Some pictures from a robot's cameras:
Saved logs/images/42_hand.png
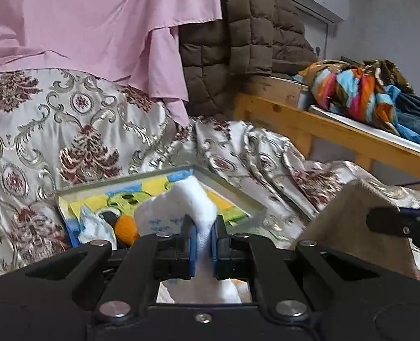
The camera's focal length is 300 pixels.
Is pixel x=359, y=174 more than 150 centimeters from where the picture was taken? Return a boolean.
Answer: False
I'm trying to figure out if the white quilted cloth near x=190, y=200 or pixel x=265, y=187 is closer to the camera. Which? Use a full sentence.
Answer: Comparing the white quilted cloth near x=190, y=200 and pixel x=265, y=187, the smaller distance from the camera belongs to the white quilted cloth near x=190, y=200.
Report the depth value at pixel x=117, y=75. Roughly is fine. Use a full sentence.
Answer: Pixel x=117, y=75 appears at a camera distance of 103 centimeters.
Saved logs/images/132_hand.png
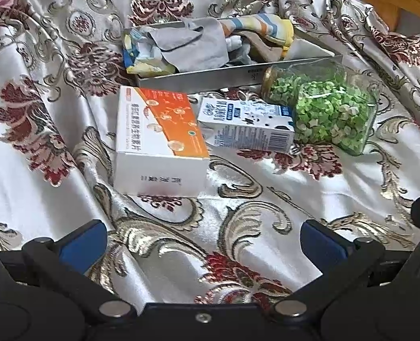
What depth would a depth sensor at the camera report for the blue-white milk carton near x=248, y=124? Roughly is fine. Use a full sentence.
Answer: Relative to the camera, the blue-white milk carton near x=248, y=124 sits at a depth of 32 centimeters.
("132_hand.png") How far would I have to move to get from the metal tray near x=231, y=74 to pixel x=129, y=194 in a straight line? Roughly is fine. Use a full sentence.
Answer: From the metal tray near x=231, y=74 to pixel x=129, y=194 it is 24 centimeters.
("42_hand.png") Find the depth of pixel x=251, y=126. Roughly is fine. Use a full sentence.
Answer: The range from the camera to pixel x=251, y=126 is 83 centimeters.
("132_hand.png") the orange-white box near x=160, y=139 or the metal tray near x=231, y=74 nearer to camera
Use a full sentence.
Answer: Between the orange-white box near x=160, y=139 and the metal tray near x=231, y=74, the one that comes first in depth is the orange-white box.
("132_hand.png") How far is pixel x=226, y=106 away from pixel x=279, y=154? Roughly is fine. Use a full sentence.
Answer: Pixel x=226, y=106 and pixel x=279, y=154 are 9 centimeters apart.
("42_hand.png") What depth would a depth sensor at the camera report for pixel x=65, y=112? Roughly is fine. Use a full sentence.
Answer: Along the camera's viewing axis, pixel x=65, y=112 is 65 centimeters out.
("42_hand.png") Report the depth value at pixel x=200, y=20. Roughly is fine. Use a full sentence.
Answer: Pixel x=200, y=20 appears at a camera distance of 88 centimeters.
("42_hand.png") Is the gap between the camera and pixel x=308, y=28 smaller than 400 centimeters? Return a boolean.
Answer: True
